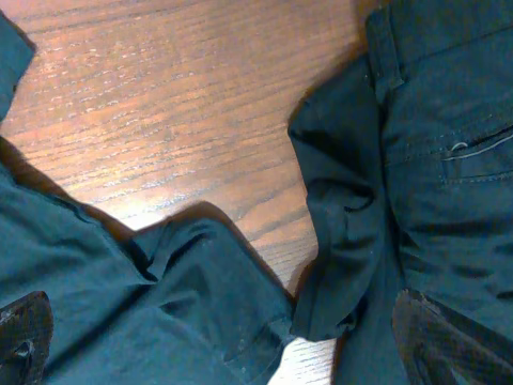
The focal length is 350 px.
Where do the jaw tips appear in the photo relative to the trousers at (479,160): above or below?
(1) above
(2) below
2
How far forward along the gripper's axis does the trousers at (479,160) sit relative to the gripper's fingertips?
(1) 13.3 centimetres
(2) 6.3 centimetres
1
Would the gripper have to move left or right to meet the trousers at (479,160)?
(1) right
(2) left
1
